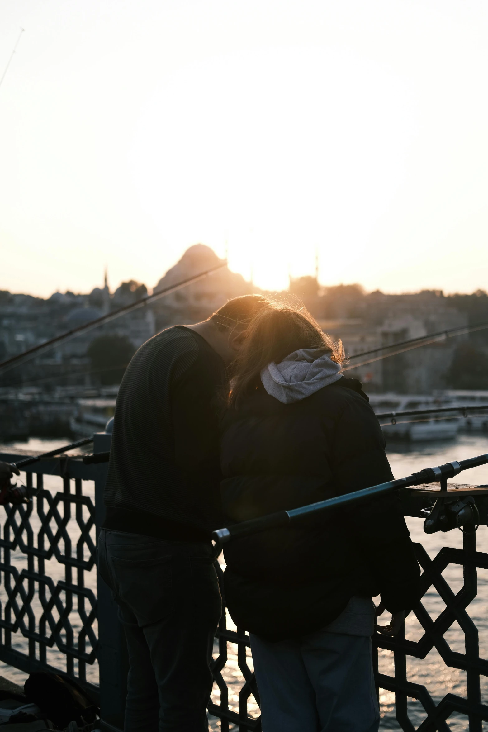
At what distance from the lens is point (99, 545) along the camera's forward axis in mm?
1847

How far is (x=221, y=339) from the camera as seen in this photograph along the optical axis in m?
1.79

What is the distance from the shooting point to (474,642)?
156 centimetres

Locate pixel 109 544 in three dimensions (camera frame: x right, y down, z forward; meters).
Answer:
(-0.32, 0.42, 1.77)

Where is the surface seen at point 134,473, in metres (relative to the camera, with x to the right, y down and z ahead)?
(-0.26, 0.25, 1.76)

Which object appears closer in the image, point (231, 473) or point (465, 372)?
point (231, 473)

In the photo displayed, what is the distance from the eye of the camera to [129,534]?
68.5 inches

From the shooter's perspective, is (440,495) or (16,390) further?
(16,390)

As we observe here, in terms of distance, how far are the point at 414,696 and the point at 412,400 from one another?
48295 millimetres

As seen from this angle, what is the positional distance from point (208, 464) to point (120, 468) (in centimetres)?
22

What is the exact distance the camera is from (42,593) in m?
2.90

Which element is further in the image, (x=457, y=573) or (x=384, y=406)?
(x=384, y=406)

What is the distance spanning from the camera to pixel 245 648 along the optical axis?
202 centimetres

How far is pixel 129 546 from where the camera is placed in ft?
5.70

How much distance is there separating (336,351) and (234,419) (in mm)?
260

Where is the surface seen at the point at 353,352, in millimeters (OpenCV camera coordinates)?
(10277, -1237, 70938)

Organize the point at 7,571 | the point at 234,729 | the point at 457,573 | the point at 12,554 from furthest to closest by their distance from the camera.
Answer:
the point at 457,573 → the point at 12,554 → the point at 234,729 → the point at 7,571

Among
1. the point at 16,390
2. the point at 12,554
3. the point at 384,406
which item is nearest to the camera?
the point at 12,554

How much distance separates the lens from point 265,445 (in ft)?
4.76

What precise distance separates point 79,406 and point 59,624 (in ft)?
201

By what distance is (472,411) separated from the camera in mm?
3355

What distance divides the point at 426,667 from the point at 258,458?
9618 millimetres

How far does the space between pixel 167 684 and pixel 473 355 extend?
249ft
